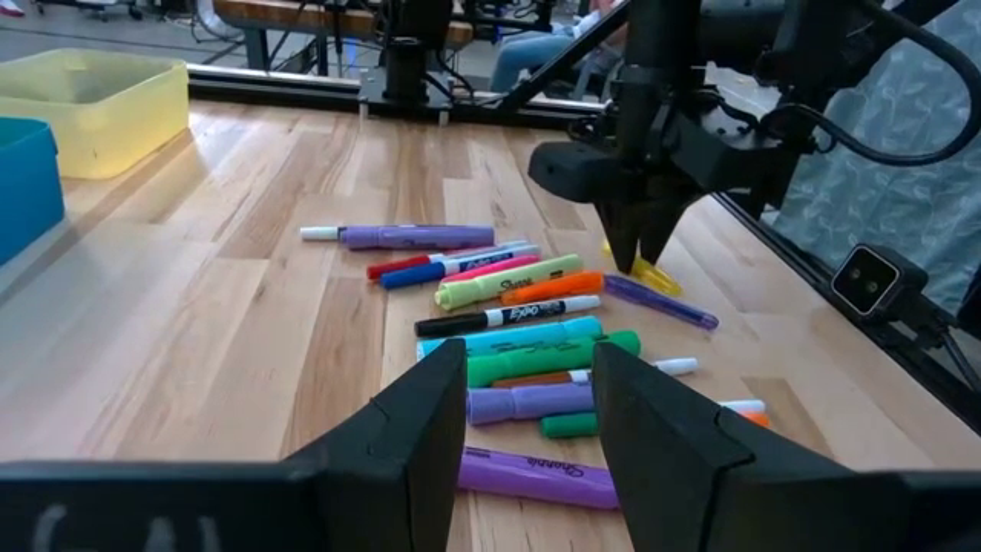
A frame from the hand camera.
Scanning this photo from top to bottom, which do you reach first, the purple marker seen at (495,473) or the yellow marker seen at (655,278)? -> the yellow marker
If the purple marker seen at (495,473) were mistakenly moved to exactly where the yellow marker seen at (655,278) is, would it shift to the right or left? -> right
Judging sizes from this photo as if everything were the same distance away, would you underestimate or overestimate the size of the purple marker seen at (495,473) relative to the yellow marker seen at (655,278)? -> overestimate
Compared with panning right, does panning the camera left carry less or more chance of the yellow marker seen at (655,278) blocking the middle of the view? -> less
